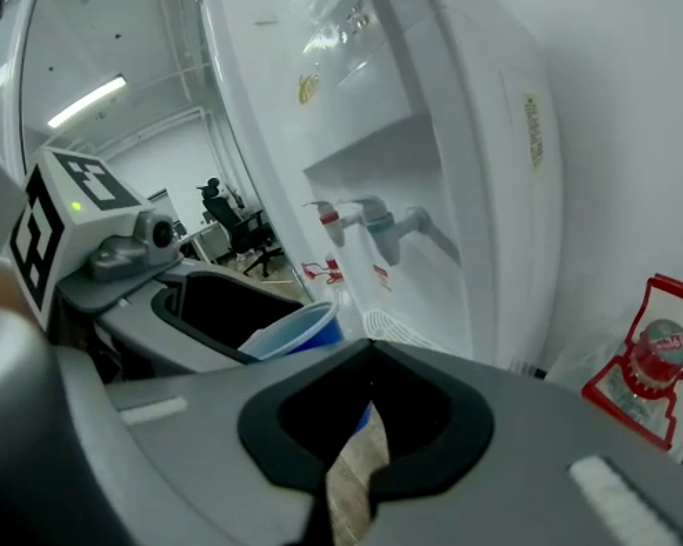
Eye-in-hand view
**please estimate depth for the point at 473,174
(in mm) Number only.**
88

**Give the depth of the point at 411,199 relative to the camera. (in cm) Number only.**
17.6

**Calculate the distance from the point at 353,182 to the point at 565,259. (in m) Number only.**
0.384

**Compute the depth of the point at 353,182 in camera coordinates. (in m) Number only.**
0.236

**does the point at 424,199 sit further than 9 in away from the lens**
no

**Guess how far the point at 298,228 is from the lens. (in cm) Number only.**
80.1

